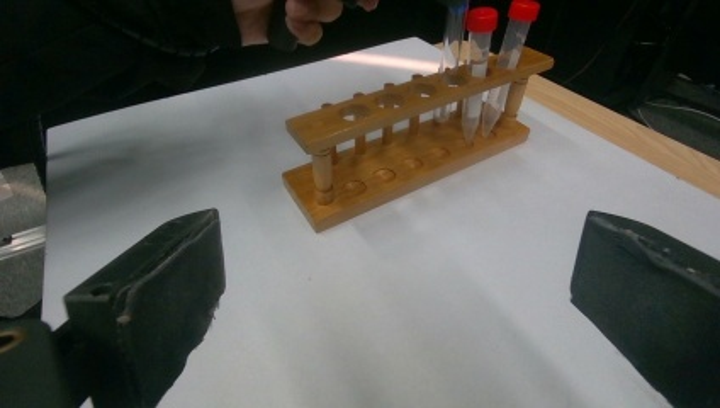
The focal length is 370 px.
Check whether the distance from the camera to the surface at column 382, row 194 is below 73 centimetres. yes
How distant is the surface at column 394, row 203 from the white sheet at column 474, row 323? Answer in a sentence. As the crow flies, the white sheet at column 474, row 323 to the surface at column 394, row 203 is 12.0 centimetres.
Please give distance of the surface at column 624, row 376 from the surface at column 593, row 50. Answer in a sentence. The distance from the surface at column 624, row 376 to the surface at column 593, row 50 is 145.7 centimetres.
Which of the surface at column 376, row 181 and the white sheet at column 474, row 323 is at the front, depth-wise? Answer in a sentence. Of the surface at column 376, row 181 and the white sheet at column 474, row 323, the lower depth value goes to the white sheet at column 474, row 323.
